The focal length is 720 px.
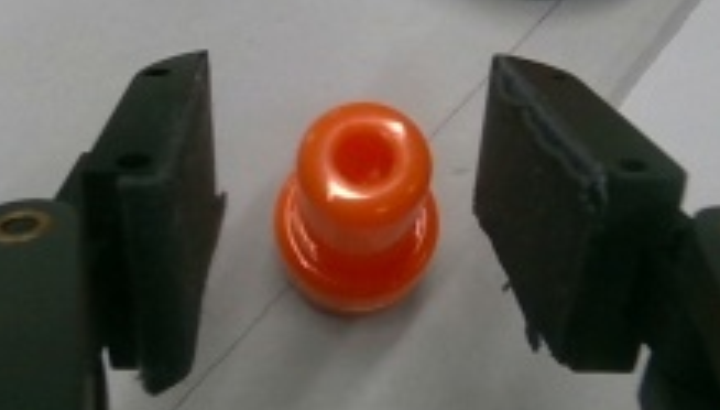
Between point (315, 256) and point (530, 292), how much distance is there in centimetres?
3.4

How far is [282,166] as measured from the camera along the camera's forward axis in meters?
0.13

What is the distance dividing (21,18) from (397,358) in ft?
0.32

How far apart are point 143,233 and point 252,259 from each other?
2.08 inches

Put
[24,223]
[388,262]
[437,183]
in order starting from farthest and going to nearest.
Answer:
[437,183] → [388,262] → [24,223]

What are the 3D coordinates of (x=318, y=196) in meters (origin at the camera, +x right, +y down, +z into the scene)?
(-0.006, -0.001, 0.093)

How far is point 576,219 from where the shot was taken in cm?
7.9

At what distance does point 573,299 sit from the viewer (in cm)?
7.9

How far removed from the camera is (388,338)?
0.394 ft

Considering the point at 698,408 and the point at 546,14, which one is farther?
the point at 546,14

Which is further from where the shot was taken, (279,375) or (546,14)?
(546,14)

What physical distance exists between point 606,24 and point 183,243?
10.5 centimetres

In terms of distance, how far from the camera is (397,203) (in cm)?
9.2

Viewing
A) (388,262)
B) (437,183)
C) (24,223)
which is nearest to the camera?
(24,223)

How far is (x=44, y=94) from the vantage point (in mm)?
132

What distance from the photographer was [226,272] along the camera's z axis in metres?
0.12

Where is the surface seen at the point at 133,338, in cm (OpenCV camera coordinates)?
(-2.4, 1.4, 7.6)

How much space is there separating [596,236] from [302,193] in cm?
3.7

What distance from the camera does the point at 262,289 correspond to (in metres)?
0.12

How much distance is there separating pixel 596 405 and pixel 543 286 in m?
0.04

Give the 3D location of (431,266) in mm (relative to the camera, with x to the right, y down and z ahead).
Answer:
(12, 10, 125)

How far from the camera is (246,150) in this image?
0.13 metres

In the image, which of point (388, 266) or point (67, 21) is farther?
point (67, 21)
